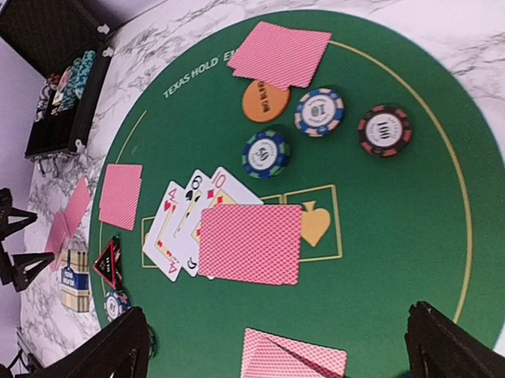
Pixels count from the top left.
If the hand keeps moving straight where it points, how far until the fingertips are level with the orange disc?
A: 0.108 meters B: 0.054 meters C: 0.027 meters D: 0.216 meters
D: 0.216 meters
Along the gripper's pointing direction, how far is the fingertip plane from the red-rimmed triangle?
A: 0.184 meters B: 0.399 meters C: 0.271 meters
A: 0.184 meters
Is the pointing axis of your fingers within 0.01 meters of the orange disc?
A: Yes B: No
B: No
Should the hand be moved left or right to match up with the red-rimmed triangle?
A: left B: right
A: left
